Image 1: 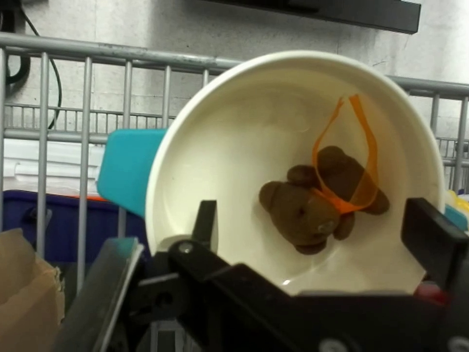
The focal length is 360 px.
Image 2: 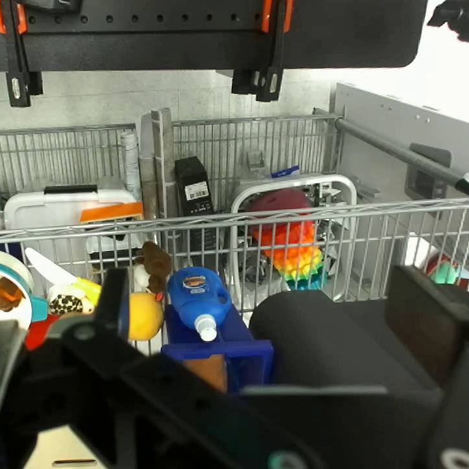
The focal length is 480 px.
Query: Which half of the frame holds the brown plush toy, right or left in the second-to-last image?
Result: right
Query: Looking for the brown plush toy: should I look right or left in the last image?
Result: left
